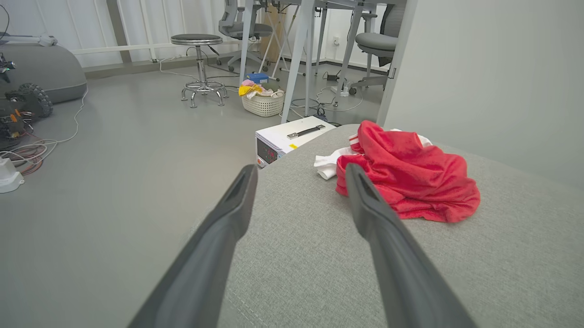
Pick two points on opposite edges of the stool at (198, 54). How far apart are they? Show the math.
Actual span ≈ 40.0 cm
Edges: (196, 33), (202, 93)
Span in the image = √((202 - 196)² + (93 - 33)²) = 60 px
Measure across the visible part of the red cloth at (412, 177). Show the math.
Actual span ≈ 17.2 cm
Edges: (356, 154), (478, 204)
Span in the image = √((478 - 356)² + (204 - 154)²) = 132 px
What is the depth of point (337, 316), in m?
0.20
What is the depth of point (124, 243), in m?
0.69
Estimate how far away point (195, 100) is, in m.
1.80
